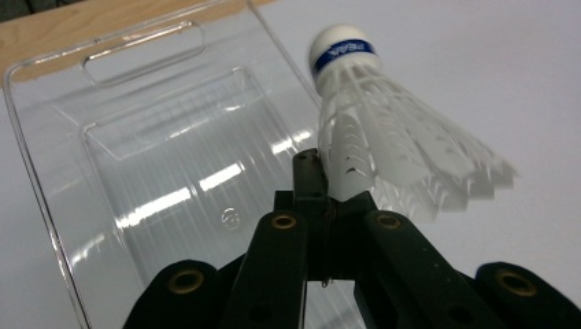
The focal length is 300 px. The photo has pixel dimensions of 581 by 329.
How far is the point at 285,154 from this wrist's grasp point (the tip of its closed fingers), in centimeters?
14.0

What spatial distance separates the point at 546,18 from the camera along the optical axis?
1.126ft

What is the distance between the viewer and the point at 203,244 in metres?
0.221

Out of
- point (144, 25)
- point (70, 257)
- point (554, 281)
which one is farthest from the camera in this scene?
point (144, 25)

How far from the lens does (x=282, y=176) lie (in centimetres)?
24.5

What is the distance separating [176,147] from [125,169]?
42mm

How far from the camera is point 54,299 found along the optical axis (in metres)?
0.199

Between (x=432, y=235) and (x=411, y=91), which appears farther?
(x=411, y=91)

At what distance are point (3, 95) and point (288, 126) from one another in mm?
235

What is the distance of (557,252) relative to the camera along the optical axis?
9.74 inches

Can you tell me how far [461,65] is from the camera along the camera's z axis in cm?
30.6

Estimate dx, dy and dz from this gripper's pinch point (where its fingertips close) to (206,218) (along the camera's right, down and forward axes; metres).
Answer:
(-0.074, 0.034, 0.114)

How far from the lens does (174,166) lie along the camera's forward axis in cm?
23.8

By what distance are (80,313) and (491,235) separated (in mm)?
316

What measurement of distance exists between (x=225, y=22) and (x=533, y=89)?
0.322 meters

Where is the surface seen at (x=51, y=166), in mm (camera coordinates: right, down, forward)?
(-184, 1, 227)

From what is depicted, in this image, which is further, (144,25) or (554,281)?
(144,25)

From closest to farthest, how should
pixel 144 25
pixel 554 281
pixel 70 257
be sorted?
1. pixel 70 257
2. pixel 554 281
3. pixel 144 25

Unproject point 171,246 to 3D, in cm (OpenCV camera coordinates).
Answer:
(-8.7, 6.0, 21.8)

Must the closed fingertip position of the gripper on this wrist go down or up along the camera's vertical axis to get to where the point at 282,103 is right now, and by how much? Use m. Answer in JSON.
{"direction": "up", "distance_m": 0.063}

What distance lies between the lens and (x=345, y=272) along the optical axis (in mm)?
83

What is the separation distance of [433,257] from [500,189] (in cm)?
25.3

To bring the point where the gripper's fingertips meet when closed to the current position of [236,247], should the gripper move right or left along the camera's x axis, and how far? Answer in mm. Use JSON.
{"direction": "left", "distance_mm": 50}

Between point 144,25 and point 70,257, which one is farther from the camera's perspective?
point 144,25

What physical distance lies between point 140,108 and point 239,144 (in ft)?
0.292

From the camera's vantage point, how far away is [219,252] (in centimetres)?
22.0

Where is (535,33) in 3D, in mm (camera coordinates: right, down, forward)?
(275, -148, 333)
